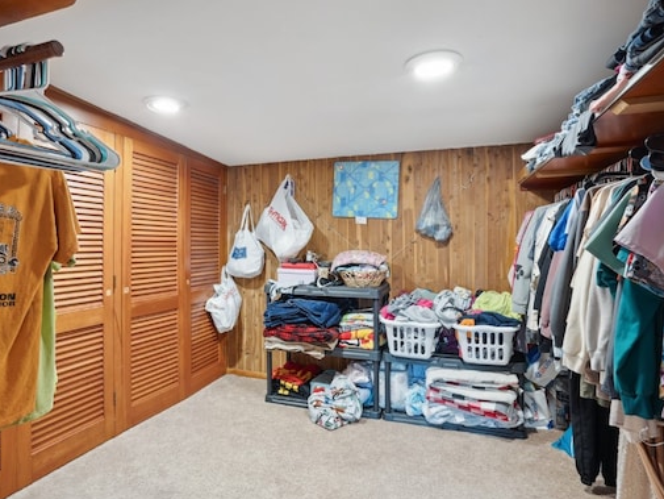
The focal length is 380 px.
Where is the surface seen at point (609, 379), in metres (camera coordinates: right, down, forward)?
(0.83, 0.39, 1.19)

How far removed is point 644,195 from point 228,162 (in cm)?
299

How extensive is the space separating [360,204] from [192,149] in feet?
4.73

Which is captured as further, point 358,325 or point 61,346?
point 358,325

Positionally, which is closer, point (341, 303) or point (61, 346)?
point (61, 346)

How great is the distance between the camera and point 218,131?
2533 mm

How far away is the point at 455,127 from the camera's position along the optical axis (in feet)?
8.38

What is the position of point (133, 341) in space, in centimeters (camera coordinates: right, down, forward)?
(-133, 61, 244)

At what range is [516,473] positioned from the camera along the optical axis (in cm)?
205

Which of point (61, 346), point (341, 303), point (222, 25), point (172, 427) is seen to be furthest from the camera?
point (341, 303)

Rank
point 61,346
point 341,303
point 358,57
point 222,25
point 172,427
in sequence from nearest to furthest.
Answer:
point 222,25
point 358,57
point 61,346
point 172,427
point 341,303

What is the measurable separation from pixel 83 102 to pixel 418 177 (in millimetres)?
2355

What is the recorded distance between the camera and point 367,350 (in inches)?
109

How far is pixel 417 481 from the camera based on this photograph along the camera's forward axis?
6.41ft

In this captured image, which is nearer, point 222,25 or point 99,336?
point 222,25

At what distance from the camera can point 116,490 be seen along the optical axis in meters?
1.77

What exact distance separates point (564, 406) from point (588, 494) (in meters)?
0.68

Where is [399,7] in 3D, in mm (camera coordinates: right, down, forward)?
(214, -791, 1293)

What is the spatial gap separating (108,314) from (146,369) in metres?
0.54

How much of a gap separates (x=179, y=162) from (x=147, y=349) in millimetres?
1400

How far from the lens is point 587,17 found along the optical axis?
54.5 inches

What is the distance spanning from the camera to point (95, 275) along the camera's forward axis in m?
2.15

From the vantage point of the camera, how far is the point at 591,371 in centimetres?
138
